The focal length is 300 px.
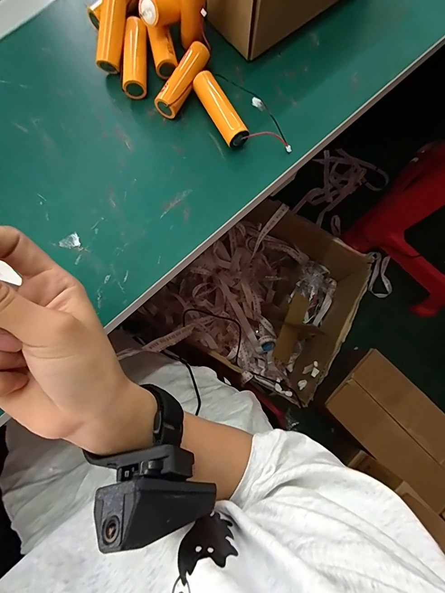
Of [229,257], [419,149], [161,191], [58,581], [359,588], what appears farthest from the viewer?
[419,149]

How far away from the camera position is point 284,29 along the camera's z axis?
0.303 meters

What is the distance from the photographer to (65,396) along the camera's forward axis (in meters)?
0.147

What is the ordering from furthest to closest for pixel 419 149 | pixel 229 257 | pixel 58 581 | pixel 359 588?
pixel 419 149 → pixel 229 257 → pixel 58 581 → pixel 359 588

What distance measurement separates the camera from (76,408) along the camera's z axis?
15.3 cm

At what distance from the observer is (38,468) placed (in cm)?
38.7

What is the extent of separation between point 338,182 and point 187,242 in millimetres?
1007

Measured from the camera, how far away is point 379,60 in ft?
1.007

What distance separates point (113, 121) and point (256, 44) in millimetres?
158

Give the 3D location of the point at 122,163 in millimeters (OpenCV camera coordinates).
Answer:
(-95, -126, 285)

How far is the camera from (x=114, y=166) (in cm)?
28.4

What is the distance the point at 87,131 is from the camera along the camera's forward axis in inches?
11.41

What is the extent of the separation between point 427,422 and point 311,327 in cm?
39.3

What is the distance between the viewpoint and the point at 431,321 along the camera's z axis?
39.11 inches

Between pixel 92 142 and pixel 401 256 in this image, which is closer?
pixel 92 142

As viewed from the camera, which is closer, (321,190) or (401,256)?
(401,256)

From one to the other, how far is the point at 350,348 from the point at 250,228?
55.0 cm

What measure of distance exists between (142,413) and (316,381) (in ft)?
1.773

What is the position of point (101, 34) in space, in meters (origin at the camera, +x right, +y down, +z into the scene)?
(-0.112, -0.243, 0.281)

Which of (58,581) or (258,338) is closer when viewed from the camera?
(58,581)

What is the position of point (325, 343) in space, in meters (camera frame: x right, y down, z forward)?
(0.245, 0.112, 0.717)

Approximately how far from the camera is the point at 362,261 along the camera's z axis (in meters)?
0.710
